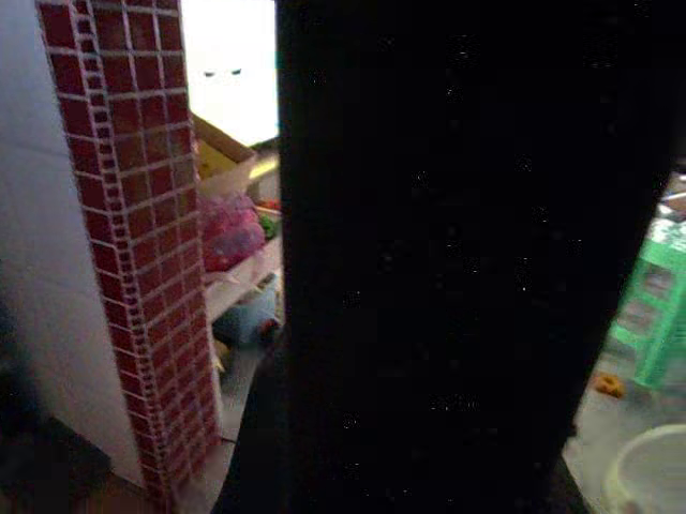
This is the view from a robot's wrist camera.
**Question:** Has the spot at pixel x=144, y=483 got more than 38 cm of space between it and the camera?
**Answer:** yes

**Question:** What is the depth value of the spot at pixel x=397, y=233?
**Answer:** About 4.9 cm.

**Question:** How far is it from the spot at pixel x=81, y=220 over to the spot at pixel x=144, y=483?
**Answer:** Estimated: 56.0 cm.

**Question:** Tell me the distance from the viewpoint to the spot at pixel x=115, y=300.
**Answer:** About 64.9 cm.

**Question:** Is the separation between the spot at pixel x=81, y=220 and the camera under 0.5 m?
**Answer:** no

